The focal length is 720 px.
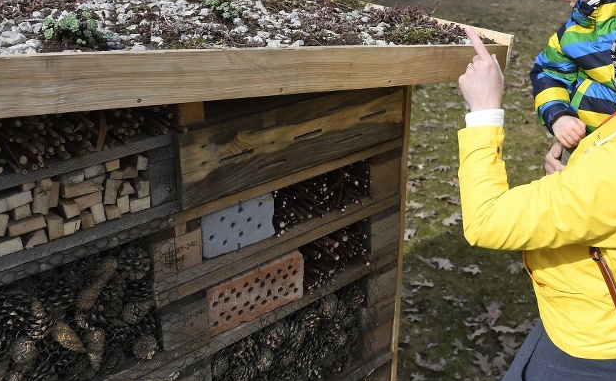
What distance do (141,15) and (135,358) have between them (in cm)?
149

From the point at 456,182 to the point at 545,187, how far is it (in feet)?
18.0

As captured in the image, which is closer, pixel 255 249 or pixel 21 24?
pixel 21 24

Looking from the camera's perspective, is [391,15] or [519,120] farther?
[519,120]

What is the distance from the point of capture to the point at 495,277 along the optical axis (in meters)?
6.59

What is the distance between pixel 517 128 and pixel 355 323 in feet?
19.4

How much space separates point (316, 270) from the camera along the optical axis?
3870 mm

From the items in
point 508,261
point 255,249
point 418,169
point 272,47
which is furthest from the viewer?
point 418,169

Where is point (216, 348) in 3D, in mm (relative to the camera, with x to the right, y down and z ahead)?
(-424, 733, 3367)

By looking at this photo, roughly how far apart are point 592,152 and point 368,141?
1295mm

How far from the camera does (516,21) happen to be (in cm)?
1395

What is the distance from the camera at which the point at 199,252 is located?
10.3 ft

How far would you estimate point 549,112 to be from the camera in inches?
148

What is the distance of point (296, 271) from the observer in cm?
364

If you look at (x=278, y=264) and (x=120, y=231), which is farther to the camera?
(x=278, y=264)

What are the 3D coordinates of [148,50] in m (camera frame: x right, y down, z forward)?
(-0.53, -0.47, 2.39)

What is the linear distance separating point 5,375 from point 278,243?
1.32 m

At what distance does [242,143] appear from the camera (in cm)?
306

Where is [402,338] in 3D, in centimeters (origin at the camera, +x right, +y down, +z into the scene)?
(77, 121, 589)

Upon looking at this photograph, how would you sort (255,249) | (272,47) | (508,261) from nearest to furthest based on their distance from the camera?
(272,47) < (255,249) < (508,261)

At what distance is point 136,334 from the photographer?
310 centimetres

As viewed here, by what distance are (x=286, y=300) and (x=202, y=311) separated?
1.79 feet

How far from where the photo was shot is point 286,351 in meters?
3.82
